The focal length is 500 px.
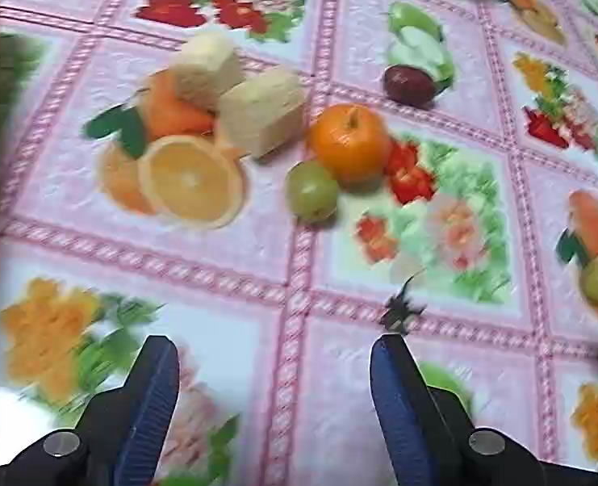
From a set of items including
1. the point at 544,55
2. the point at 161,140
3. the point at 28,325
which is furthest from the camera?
the point at 544,55

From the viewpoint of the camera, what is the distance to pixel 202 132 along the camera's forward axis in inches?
8.61

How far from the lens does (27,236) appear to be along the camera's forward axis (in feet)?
0.561

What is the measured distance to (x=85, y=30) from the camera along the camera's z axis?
228 millimetres

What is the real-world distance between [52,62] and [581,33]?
45.6 cm

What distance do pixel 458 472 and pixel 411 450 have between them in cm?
1.3

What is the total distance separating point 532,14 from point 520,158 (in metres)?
0.197

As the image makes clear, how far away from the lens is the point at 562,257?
24.9 cm

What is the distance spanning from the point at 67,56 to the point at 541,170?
27.6 centimetres

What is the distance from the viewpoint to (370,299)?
20.3 cm

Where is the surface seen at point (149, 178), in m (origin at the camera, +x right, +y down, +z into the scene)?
(-0.062, -0.027, 0.200)

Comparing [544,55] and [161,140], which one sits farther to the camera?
[544,55]

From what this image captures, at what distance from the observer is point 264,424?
0.547 feet

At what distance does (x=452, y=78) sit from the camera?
29.0cm

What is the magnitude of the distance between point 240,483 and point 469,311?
0.124 metres

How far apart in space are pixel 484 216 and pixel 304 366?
12.7 cm

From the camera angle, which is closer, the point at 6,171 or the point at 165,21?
the point at 6,171

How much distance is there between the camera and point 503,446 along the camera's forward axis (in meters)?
0.078

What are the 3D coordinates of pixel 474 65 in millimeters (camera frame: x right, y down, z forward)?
(119, -117, 305)

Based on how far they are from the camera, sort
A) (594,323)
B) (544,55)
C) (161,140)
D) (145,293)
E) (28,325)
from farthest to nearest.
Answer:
1. (544,55)
2. (594,323)
3. (161,140)
4. (145,293)
5. (28,325)

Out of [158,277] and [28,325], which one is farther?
[158,277]

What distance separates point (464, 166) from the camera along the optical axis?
25.7 cm

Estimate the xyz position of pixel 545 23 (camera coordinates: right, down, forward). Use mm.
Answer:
(225, -194, 377)
